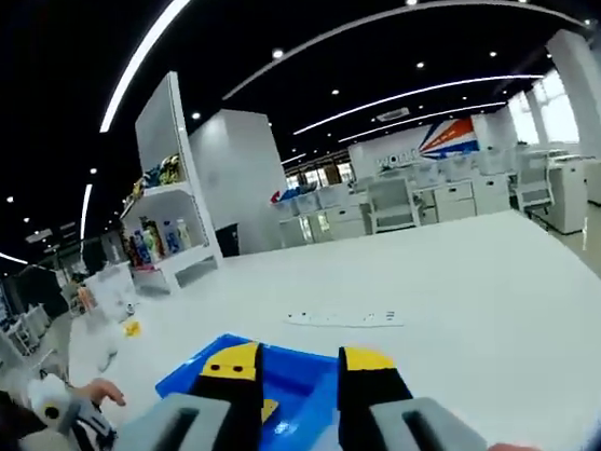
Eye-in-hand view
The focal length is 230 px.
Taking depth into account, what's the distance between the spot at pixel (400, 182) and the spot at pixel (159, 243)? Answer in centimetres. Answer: 209 cm.
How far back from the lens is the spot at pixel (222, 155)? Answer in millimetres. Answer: 2897 mm.
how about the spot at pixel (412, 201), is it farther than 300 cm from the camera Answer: No.
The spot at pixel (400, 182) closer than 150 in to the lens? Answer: Yes.
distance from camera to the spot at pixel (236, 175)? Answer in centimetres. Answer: 286 cm.
